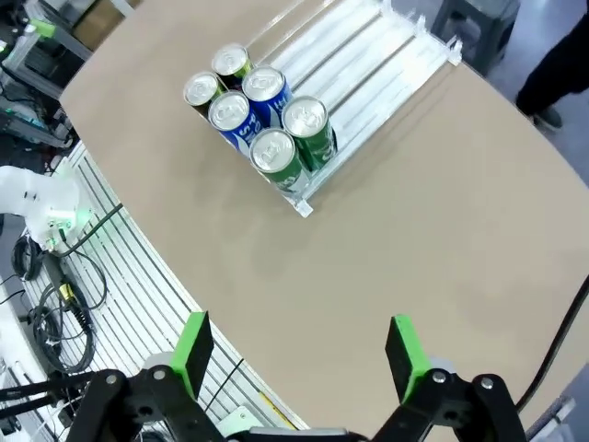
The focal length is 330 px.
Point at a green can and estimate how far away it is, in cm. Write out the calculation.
Position in the image: (274, 157)
Edge pixels: (266, 178), (294, 145)
Size in pixels = sqrt((294 - 266)**2 + (178 - 145)**2) = 43 px
Actual size ~ 4.8 cm
Depth = focal length * actual size / size in pixels = 330 * 4.8 / 43 = 36.8 cm
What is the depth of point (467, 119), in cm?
44.8
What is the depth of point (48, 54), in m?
1.51
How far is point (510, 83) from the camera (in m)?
1.28
